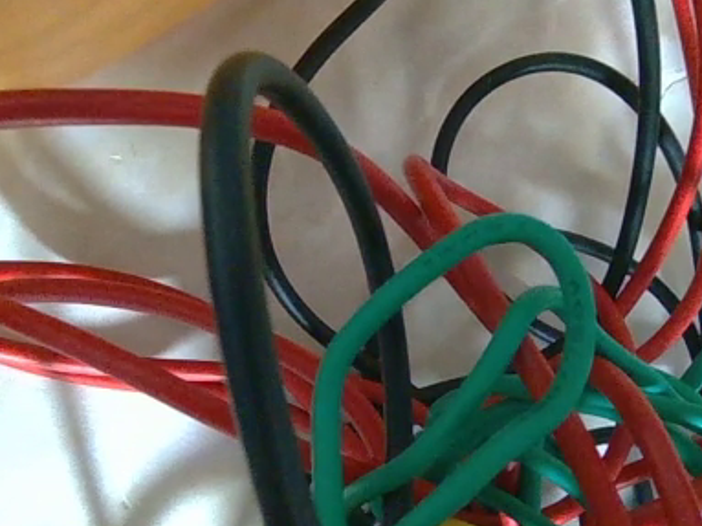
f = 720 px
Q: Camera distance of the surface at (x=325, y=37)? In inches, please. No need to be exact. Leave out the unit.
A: 5
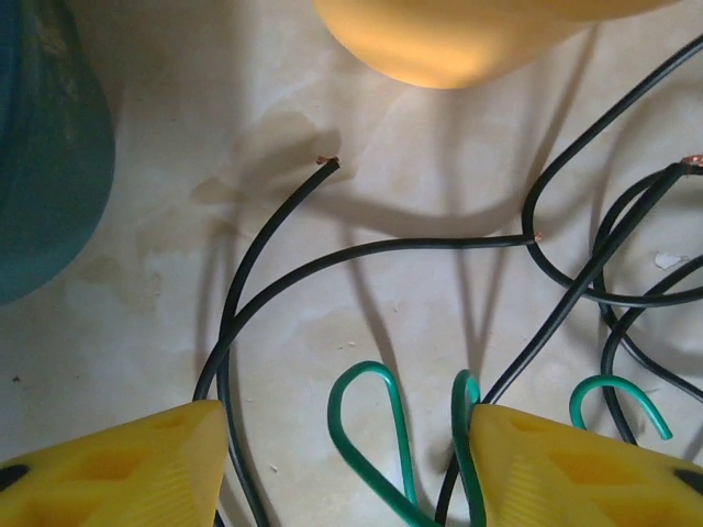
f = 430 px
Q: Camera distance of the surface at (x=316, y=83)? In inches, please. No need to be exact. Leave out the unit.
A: 5
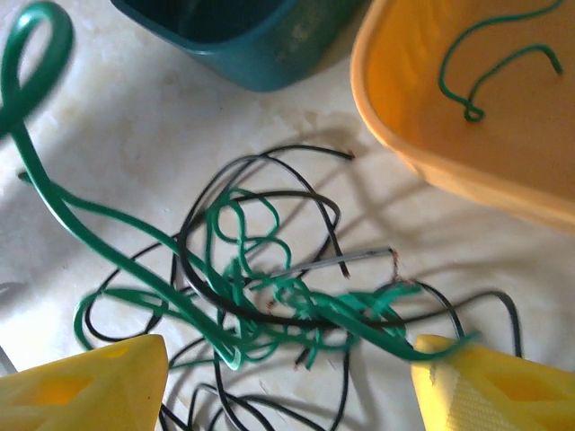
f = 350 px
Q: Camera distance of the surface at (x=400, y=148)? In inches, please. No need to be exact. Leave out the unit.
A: 5
